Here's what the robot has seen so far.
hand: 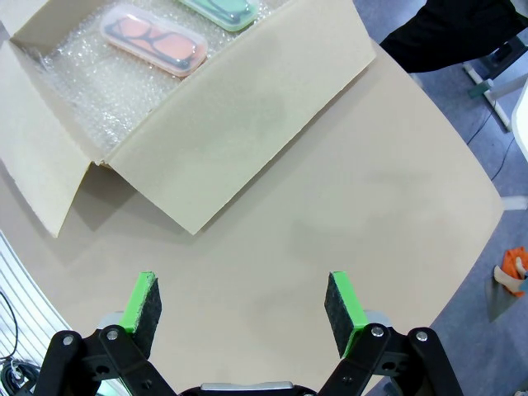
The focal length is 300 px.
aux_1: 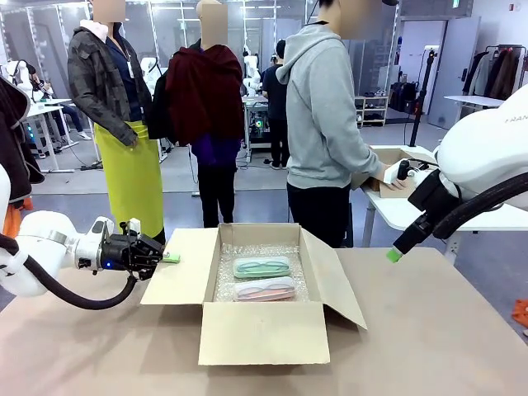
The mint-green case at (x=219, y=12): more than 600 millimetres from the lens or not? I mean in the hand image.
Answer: no
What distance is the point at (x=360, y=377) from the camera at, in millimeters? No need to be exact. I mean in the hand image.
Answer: 75 millimetres
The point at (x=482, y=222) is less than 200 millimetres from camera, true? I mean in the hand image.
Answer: no
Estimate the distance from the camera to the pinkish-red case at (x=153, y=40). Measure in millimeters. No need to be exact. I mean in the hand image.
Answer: 348 millimetres
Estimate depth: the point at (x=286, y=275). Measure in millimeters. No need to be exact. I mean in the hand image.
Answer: 357 millimetres
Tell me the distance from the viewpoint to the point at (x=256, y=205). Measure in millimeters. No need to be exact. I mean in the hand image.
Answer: 357 millimetres
